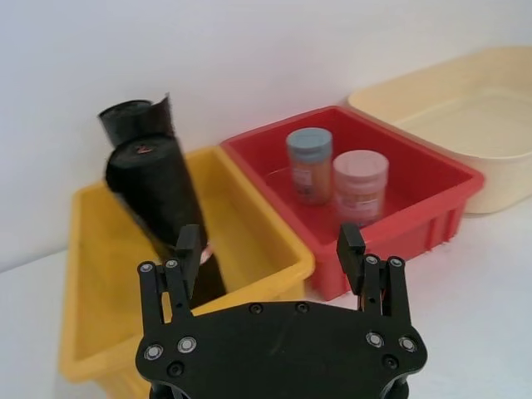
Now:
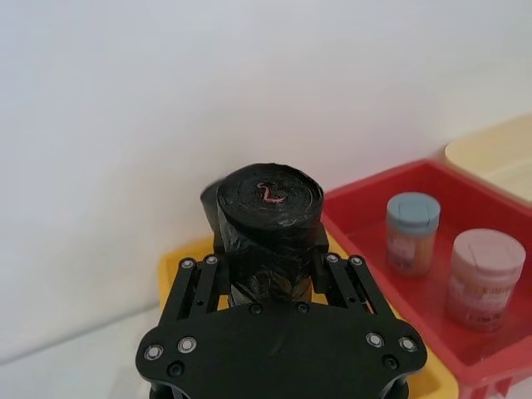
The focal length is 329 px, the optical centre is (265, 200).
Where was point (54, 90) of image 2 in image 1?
out of view
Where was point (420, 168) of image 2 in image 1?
[326, 113]
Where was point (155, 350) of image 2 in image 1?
on the gripper
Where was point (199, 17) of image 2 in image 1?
out of view
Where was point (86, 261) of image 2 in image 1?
out of view
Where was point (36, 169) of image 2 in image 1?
out of view
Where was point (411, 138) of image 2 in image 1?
[318, 86]
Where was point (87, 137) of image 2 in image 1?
out of view
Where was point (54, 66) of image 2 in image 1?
out of view
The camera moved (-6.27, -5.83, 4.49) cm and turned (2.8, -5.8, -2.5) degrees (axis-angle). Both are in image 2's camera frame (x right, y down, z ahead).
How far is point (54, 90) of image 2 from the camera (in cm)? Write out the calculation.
Same point in image 1: out of view, so can't triangulate
Depth ~ 26.1 cm
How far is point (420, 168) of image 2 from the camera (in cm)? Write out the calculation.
Same point in image 1: (326, 113)
Lens distortion: small
Without the rotation = (326, 113) rotated by (-2.8, 5.8, 2.5) degrees = (364, 132)
Parallax in x = 364 - 420 = -56 px
Pixels from centre = 364 - 265 = 99 px
Depth = (focal length * move right - pixels from centre * move ahead) / parallax = (329 * (-6.27) - 99 * 4.49) / (-56) = (-2062.83 - 444.51) / (-56) = -2507.34 / (-56) = 44.8 cm
